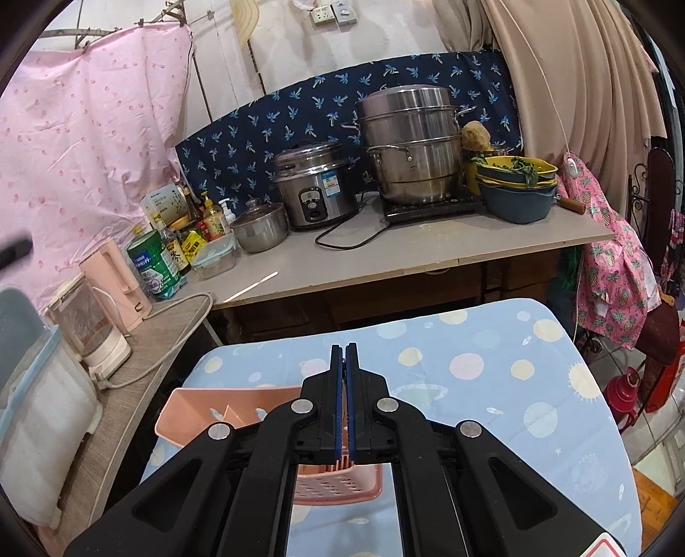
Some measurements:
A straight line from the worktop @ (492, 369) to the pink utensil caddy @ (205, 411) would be 35.3 cm long.
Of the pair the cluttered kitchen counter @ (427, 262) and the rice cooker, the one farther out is the rice cooker.
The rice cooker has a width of 21.2 cm.
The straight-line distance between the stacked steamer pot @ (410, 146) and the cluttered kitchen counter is 29.8 cm.
